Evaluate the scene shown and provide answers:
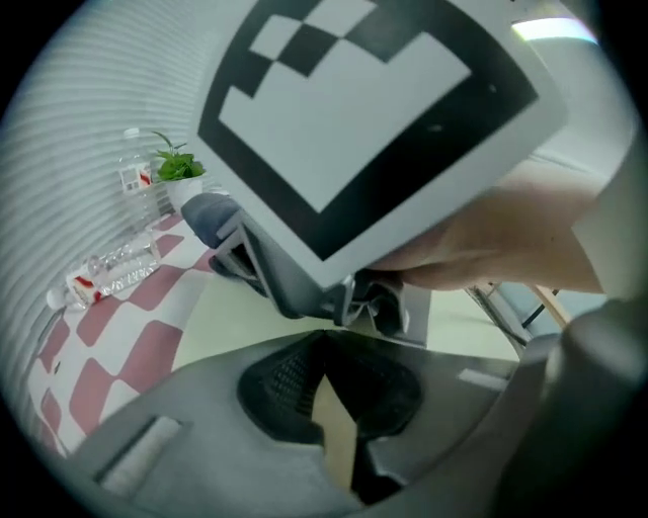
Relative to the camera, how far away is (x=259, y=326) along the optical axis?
0.381 ft

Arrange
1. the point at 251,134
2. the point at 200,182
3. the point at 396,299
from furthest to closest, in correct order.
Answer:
the point at 200,182, the point at 396,299, the point at 251,134

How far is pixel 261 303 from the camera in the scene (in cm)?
12.9

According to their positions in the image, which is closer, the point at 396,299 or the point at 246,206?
the point at 246,206

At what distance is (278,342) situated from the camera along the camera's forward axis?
6.7cm

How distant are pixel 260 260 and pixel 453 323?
20.1 centimetres

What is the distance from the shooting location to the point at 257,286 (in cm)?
13.2

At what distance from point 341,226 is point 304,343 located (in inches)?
2.36

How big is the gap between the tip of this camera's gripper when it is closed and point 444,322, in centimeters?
13.0

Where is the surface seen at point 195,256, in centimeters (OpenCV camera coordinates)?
(-22.1, 0.1, 22.1)

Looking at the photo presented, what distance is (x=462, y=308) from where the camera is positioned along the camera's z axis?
153mm

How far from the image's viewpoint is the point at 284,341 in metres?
0.07

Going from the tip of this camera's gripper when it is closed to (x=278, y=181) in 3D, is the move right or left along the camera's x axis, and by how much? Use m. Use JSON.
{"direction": "left", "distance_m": 0.020}

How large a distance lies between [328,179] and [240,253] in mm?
92

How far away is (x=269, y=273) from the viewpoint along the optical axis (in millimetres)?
68

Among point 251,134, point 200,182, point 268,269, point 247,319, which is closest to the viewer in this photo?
point 251,134

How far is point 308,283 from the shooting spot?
65 millimetres

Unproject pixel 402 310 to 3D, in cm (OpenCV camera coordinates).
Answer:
(5.7, 3.9, 9.9)

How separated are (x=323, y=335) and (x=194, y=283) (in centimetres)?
20.6

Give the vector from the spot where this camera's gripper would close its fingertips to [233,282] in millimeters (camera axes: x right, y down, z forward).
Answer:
(-97, -27, 27)

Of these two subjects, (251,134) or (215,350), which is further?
(215,350)

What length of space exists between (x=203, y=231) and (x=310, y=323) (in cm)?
13.2

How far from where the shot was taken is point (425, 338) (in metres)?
0.10

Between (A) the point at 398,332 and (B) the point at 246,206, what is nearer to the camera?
(B) the point at 246,206

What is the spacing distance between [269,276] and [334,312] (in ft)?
0.11

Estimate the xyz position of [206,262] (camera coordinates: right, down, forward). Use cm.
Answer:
(-19.3, 1.1, 21.6)

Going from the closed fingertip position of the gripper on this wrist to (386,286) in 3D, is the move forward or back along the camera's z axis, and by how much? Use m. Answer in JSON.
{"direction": "back", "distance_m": 0.019}
